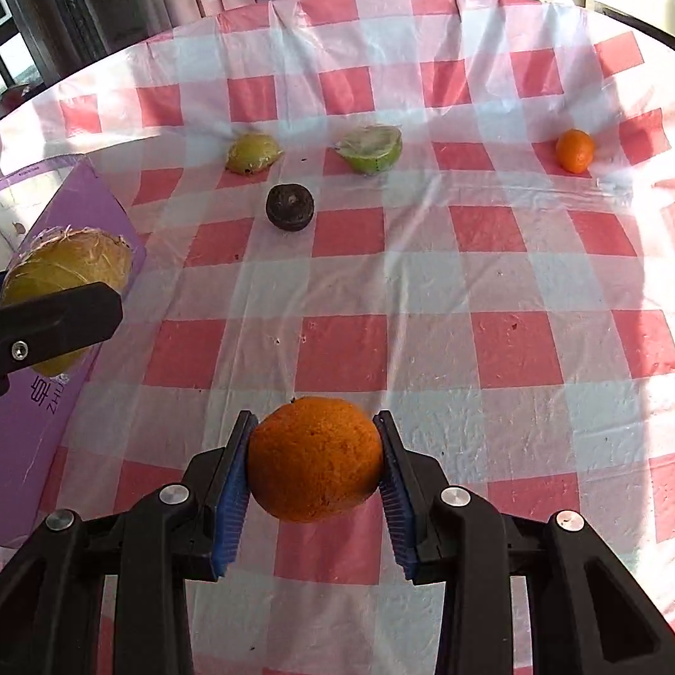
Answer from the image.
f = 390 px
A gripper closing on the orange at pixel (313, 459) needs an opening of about 4 cm.
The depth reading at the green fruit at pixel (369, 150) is 32 cm.
